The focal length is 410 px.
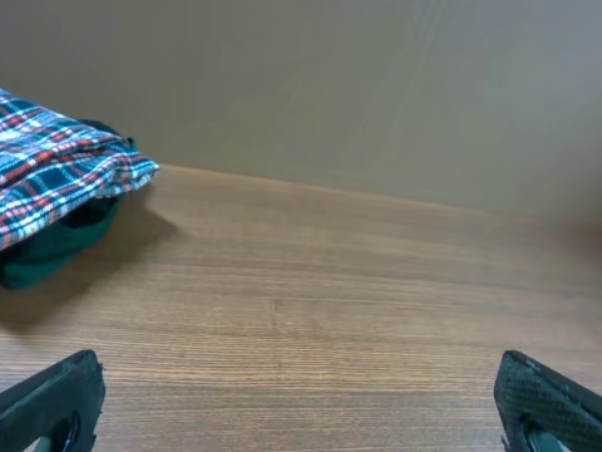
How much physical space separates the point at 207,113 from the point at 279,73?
0.11 m

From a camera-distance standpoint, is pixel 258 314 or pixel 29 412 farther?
pixel 258 314

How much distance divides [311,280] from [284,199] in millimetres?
185

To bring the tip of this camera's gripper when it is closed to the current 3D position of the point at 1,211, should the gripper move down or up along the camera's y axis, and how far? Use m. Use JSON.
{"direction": "up", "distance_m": 0.046}

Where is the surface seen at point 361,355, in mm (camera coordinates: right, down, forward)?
(52, 111, 346)

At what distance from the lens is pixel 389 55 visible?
55.3cm

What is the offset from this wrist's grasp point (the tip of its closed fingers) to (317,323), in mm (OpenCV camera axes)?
(16, 54, 275)

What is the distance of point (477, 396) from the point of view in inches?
13.19

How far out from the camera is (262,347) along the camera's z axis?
331mm

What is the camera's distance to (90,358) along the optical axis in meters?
0.09

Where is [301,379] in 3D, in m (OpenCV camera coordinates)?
(0.000, 0.117, 0.310)

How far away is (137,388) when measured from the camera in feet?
0.90

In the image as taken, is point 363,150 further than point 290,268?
Yes

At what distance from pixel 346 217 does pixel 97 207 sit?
12.54 inches

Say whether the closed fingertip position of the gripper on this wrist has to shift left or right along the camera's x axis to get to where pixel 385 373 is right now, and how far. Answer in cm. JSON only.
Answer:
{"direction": "right", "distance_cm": 7.0}

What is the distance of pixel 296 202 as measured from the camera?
57.6 centimetres

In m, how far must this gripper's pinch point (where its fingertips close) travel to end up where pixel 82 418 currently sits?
0.05

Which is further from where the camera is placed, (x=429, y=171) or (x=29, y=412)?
(x=429, y=171)

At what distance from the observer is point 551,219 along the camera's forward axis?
2.476 feet

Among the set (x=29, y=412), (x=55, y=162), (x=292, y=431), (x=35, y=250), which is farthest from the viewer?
(x=55, y=162)

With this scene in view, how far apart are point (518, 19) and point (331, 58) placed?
0.857ft

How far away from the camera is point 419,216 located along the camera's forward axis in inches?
24.83

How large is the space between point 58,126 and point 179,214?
0.15 meters

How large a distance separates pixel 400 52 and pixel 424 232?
0.25 m

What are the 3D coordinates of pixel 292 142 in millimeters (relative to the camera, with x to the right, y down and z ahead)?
(-12, -123, 604)

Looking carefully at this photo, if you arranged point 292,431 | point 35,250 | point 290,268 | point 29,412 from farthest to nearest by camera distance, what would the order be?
point 290,268 > point 35,250 > point 292,431 > point 29,412

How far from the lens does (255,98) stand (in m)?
0.56
